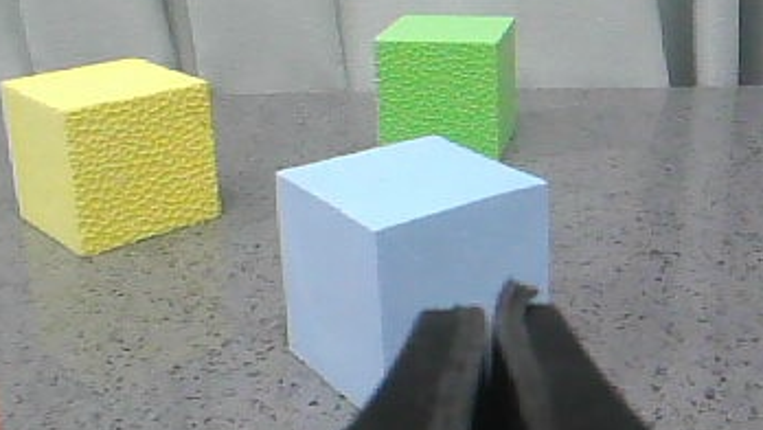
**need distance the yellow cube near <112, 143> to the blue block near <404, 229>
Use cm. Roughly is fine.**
Around 18 cm

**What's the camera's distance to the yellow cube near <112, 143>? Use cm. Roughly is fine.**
Around 42 cm

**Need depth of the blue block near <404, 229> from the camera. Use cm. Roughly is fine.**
Around 29 cm

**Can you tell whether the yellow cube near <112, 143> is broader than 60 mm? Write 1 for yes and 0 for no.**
1

